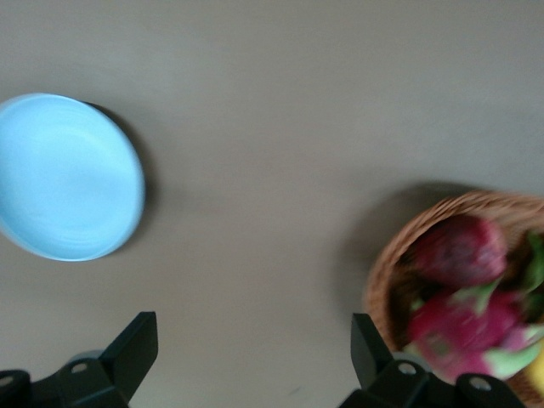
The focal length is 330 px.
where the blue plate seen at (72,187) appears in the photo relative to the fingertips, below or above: above
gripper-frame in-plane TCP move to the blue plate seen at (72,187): 24.2 cm to the left; 6.6 cm up
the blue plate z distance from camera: 40.7 cm
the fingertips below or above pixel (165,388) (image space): above
